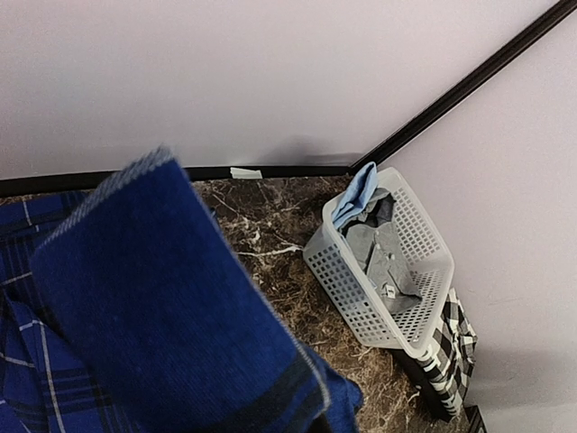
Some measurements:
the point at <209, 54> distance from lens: 0.282 metres
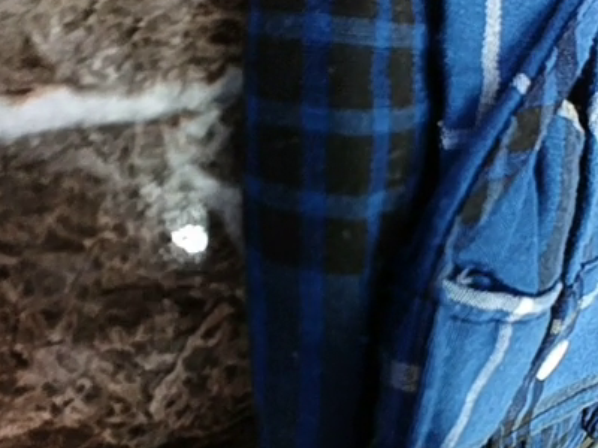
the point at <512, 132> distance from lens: 0.065 metres
